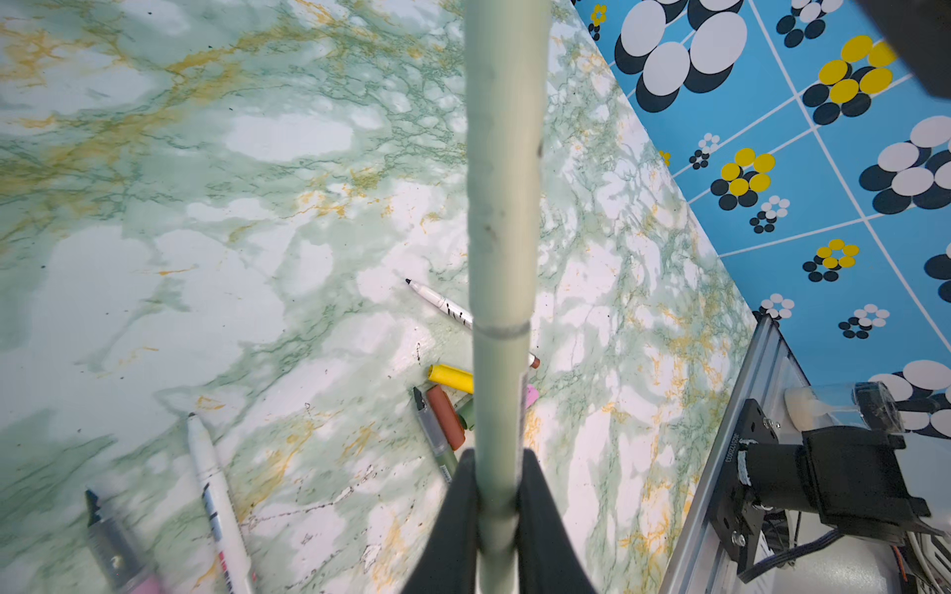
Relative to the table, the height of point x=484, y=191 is 201 mm.
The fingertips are 148 mm off the table.
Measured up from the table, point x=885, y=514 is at 124 mm.
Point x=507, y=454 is 172 mm above the table.
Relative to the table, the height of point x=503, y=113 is 209 mm.
